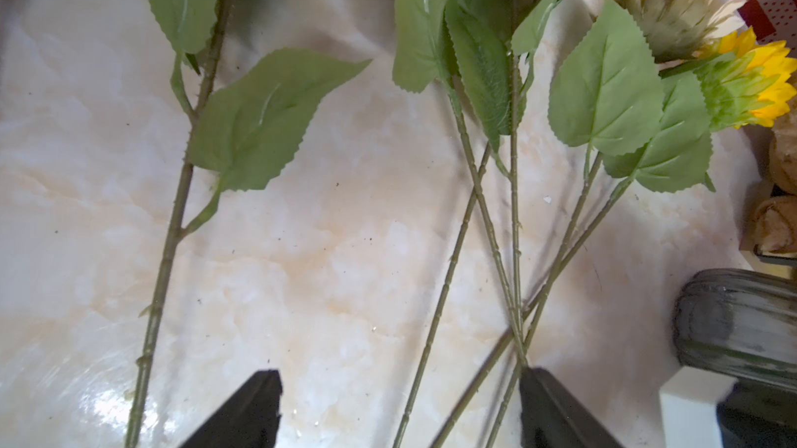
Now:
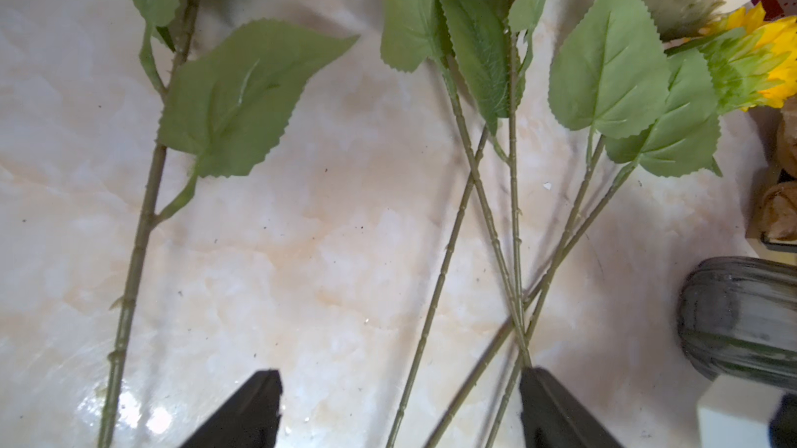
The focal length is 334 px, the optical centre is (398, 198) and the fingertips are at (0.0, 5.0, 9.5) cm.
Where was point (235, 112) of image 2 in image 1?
[256, 132]
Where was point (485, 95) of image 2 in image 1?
[489, 114]
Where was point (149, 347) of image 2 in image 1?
[170, 352]
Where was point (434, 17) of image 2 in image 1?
[441, 41]
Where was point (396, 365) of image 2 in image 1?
[401, 371]
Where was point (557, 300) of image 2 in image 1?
[556, 310]
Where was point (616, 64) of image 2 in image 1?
[613, 85]
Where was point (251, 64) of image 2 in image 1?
[272, 88]
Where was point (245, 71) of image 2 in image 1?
[266, 94]
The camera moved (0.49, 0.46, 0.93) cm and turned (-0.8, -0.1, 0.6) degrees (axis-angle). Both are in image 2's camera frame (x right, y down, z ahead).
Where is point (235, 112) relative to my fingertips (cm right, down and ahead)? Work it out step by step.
In image 1: (256, 132)
Lens distortion: small
Corrected for the turn = (256, 132) rotated by (0.8, 0.1, -0.6) degrees = (256, 129)
Parallax in x = 256 - 235 = 21 px
Pixels from centre = 256 - 398 = -142 px
Depth = (focal length · move right - pixels from centre · move ahead) / parallax = (334 · 0.49 - (-142) · 0.93) / 21 = (163.66 - (-132.06)) / 21 = 295.72 / 21 = 14.1 cm
Right of the camera ≈ -6.9 cm
Down from the camera ≈ -3.4 cm
From the fingertips = (right, down, depth) - fingertips = (-6.9, -3.4, 14.1) - (0.0, 5.0, 9.5) = (-6.9, -8.4, 4.6) cm
Between the fingers? no
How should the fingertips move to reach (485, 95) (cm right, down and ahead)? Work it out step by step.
In image 1: (489, 114)
Lens distortion: small
Corrected for the turn = (489, 114) rotated by (0.8, 0.1, -0.6) degrees = (489, 108)
Parallax in y = 108 - 95 = 13 px
Pixels from centre = 108 - 198 = -90 px
Depth = (focal length · move down - pixels from centre · move ahead) / parallax = (334 · 0.46 - (-90) · 0.93) / 13 = (153.64 - (-83.7)) / 13 = 237.34 / 13 = 18.3 cm
Right of the camera ≈ 4.8 cm
Down from the camera ≈ -5.3 cm
From the fingertips = (right, down, depth) - fingertips = (4.8, -5.3, 18.3) - (0.0, 5.0, 9.5) = (4.8, -10.3, 8.8) cm
Between the fingers? no
